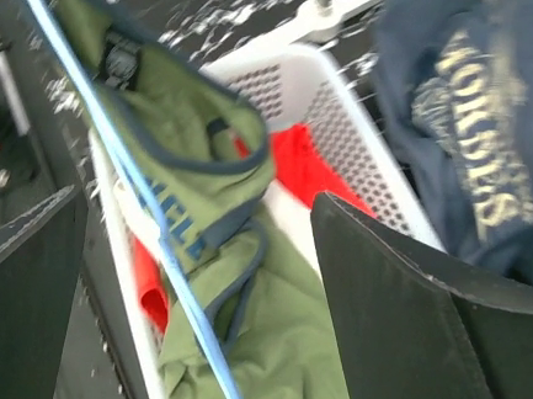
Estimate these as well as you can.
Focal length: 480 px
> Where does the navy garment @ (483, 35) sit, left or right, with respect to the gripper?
right
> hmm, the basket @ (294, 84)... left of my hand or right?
right
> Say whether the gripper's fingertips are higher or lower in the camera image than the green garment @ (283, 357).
higher
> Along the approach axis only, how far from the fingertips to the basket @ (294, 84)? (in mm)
313 mm
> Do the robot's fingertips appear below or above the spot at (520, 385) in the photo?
above
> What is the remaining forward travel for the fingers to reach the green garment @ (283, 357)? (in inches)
0.9 in
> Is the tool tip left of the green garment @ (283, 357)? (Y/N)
Y
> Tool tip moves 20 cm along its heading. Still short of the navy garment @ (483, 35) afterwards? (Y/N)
Y
